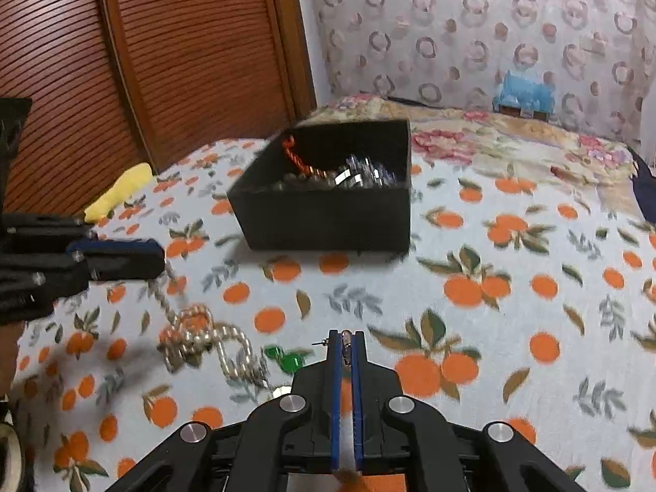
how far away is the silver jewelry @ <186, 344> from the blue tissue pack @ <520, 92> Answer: Around 203.8 centimeters
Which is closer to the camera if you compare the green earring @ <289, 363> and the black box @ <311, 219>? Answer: The green earring
